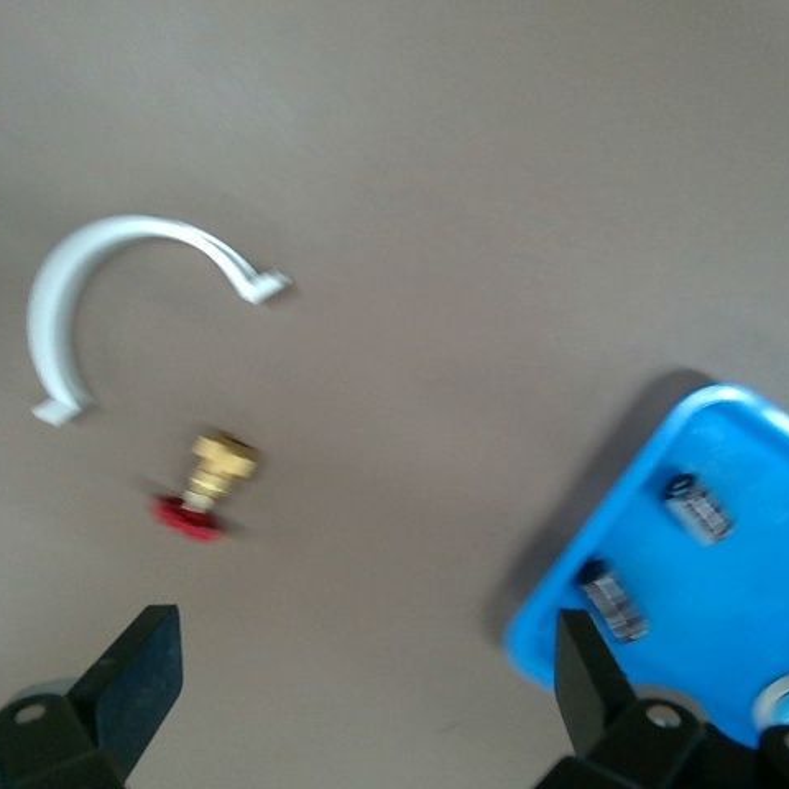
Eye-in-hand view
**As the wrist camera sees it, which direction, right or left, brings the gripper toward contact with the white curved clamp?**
left

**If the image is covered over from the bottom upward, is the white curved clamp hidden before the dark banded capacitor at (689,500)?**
no

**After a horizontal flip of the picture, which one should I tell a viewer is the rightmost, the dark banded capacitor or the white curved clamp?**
the white curved clamp

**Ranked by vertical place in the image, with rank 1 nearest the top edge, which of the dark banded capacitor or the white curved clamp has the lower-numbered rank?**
the white curved clamp

